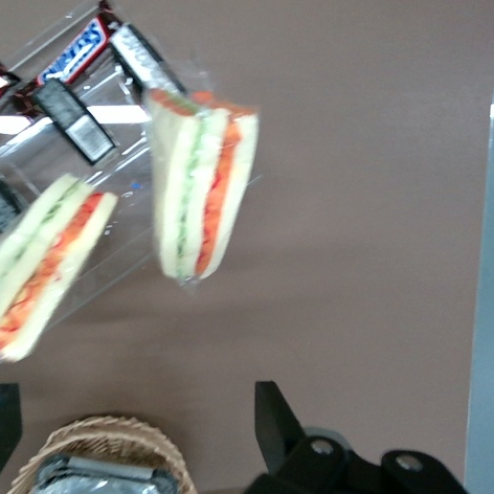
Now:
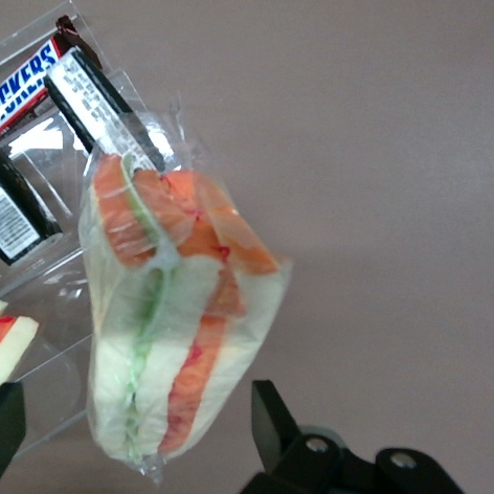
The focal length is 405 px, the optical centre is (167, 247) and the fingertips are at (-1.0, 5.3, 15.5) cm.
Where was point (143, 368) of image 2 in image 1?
[193, 186]
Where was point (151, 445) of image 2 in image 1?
[192, 257]
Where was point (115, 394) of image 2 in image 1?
[177, 208]
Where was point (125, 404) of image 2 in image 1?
[181, 216]
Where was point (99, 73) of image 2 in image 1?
[143, 37]
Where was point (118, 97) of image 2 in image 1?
[155, 52]
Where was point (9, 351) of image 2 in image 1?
[104, 210]
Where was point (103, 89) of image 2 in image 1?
[147, 47]
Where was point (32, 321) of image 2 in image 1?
[114, 195]
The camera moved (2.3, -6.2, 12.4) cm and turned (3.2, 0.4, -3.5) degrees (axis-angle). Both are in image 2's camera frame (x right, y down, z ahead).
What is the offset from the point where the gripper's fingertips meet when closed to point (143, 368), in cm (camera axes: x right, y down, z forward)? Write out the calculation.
In image 1: (193, 186)
Lens distortion: small
Without the rotation = (193, 186) rotated by (-3.2, -0.4, 3.5) degrees = (193, 211)
Parallax in y = 211 - 368 = -157 px
Pixels from centre = 211 - 247 = -36 px
Depth = (focal length * move down - pixels from centre * move ahead) / parallax = (405 * (-6.2) - (-36) * 12.4) / (-157) = (-2511 - (-446.4)) / (-157) = -2064.6 / (-157) = 13.2 cm
Right of the camera = (x - centre x) * depth / focal length = (143 - 167) * 13.2 / 405 = -0.8 cm
Down from the camera = (y - centre y) * depth / focal length = (368 - 247) * 13.2 / 405 = 3.9 cm
From the fingertips = (right, down, depth) - fingertips = (-0.8, 3.9, 13.2) - (-1.0, 5.3, 15.5) = (0.2, -1.4, -2.3) cm
Would the fingertips close on that exact spot? maybe
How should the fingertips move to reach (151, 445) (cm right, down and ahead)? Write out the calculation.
In image 1: (192, 257)
Lens distortion: small
Without the rotation = (192, 257) rotated by (-3.2, -0.4, 3.5) degrees = (188, 281)
Parallax in y = 281 - 445 = -164 px
Pixels from centre = 281 - 247 = 34 px
Depth = (focal length * move down - pixels from centre * move ahead) / parallax = (405 * (-6.2) - 34 * 12.4) / (-164) = (-2511 - 421.6) / (-164) = -2932.6 / (-164) = 17.9 cm
Right of the camera = (x - centre x) * depth / focal length = (151 - 167) * 17.9 / 405 = -0.7 cm
Down from the camera = (y - centre y) * depth / focal length = (445 - 247) * 17.9 / 405 = 8.8 cm
From the fingertips = (right, down, depth) - fingertips = (-0.7, 8.8, 17.9) - (-1.0, 5.3, 15.5) = (0.3, 3.5, 2.4) cm
Would the fingertips close on that exact spot? no
